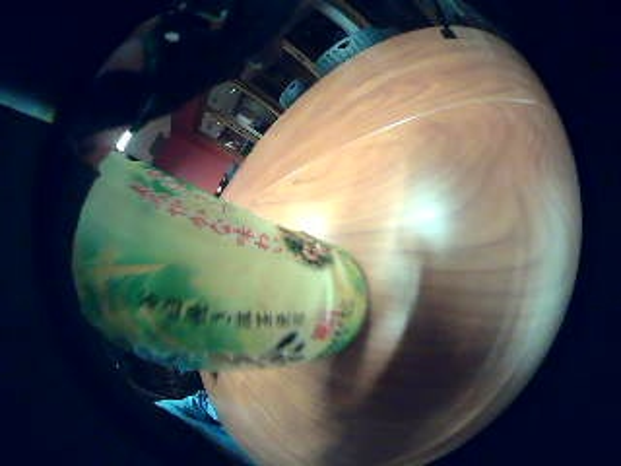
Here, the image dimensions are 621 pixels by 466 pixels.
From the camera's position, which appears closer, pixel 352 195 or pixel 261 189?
pixel 352 195

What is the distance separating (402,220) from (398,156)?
3.7 centimetres

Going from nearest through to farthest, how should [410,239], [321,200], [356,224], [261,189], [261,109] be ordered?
[410,239] → [356,224] → [321,200] → [261,189] → [261,109]

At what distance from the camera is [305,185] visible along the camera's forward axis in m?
0.12

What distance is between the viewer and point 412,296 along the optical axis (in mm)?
42

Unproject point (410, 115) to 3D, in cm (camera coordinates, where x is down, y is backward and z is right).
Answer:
(-6.9, -6.7, 6.0)

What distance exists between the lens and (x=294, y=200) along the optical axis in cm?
12.7

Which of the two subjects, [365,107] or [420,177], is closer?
[420,177]

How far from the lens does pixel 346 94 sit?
150mm

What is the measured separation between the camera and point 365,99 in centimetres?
11.0

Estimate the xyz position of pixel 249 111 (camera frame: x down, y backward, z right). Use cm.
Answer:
(-74.3, -75.4, -43.3)

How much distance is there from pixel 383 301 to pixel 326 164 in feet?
0.33

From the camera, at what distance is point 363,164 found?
0.269ft

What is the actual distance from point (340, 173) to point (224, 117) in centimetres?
85.2

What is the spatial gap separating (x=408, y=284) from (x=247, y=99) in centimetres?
110.1

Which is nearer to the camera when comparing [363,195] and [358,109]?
[363,195]

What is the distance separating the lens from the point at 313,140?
0.15 metres

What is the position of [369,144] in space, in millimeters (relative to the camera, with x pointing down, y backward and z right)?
(-52, -85, 35)

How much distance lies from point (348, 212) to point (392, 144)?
48 millimetres

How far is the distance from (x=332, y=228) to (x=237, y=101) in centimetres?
107.3

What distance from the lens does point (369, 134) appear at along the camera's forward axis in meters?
0.09

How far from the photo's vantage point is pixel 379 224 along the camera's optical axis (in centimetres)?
6.2

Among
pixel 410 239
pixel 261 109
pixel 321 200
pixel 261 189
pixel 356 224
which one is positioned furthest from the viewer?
pixel 261 109
